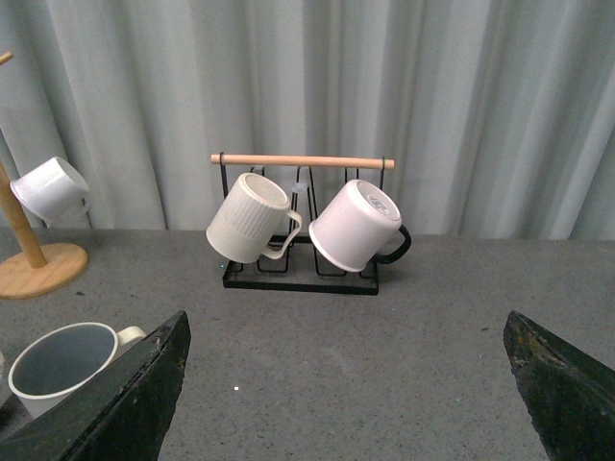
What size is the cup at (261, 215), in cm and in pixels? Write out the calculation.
Actual size ≈ 11.3 cm
Edge pixels: (234, 260), (279, 187)
Size in pixels = √((279 − 234)² + (260 − 187)²) = 86 px
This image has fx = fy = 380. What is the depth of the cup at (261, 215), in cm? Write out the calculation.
Depth = focal length × actual size / size in pixels = 380 × 11.3 / 86 = 49.9 cm
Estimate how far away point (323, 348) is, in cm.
45.6
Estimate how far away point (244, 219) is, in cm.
47.7
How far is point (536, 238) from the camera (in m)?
0.693
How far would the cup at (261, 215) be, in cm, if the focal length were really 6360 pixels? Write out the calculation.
Depth = focal length × actual size / size in pixels = 6360 × 11.3 / 86 = 835.7 cm
